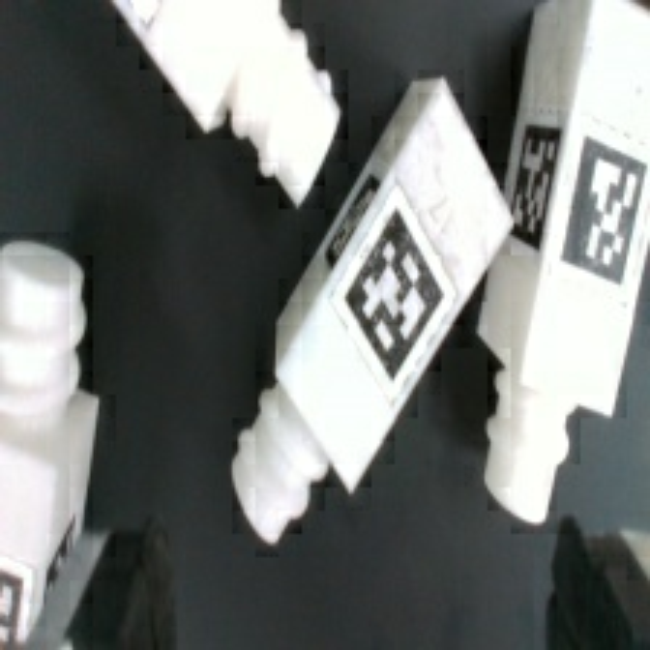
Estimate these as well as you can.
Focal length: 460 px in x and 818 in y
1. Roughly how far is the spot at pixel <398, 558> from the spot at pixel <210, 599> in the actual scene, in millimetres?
I get 70 millimetres.
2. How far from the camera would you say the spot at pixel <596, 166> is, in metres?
The spot at pixel <596, 166> sits about 0.127 metres away.
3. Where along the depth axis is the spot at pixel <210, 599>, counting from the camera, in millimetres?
That's 168 millimetres.
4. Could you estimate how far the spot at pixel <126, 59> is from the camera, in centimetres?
Roughly 13.9 centimetres from the viewpoint.
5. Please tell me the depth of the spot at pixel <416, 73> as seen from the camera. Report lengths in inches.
Estimated at 5.8 inches.
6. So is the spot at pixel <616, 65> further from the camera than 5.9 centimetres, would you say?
yes
